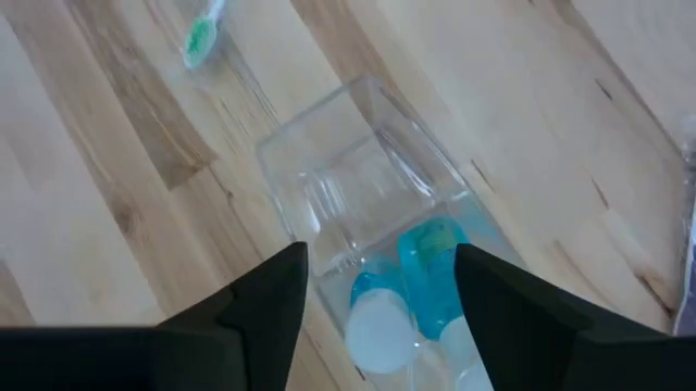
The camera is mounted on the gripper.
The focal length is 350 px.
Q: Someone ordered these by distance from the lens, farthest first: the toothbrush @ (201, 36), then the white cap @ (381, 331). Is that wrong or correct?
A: Correct.
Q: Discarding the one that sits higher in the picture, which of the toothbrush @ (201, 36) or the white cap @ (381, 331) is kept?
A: The white cap.
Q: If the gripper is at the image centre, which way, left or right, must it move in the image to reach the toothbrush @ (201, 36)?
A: Left.
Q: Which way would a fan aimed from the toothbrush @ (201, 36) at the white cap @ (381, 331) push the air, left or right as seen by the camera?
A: Right.
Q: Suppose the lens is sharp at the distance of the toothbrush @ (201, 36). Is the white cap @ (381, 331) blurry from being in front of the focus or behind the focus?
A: In front of the focus.
